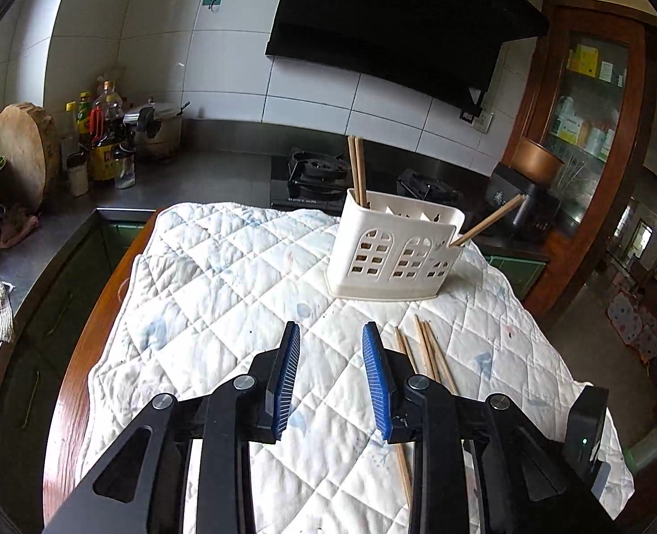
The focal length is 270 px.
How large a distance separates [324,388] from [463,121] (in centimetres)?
125.7

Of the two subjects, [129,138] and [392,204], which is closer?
[392,204]

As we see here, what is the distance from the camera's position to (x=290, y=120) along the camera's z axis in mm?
941

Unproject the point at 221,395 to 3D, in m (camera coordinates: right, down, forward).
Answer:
(-0.032, 0.038, 0.071)

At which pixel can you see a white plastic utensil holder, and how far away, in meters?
(395, 248), 0.354 meters

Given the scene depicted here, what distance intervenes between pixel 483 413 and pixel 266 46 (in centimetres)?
110.7

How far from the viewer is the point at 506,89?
920 mm

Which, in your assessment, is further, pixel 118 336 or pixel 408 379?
pixel 118 336

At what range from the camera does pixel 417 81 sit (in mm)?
832

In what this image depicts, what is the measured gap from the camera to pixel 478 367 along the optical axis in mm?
338

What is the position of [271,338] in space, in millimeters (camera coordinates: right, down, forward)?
(-68, 85, 314)

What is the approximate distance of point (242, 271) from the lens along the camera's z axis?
1.300 ft

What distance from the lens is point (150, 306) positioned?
0.300m

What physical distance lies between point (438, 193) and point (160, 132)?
0.966 m

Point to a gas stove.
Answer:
(318, 173)

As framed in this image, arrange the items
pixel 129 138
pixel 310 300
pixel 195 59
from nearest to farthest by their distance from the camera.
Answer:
pixel 310 300
pixel 129 138
pixel 195 59

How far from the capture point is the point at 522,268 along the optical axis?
2.876 feet

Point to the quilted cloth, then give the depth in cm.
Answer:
(221, 284), 36.5 cm

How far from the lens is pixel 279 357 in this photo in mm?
94

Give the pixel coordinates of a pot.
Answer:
(159, 123)

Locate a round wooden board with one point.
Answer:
(22, 148)

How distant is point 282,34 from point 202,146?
0.512 metres
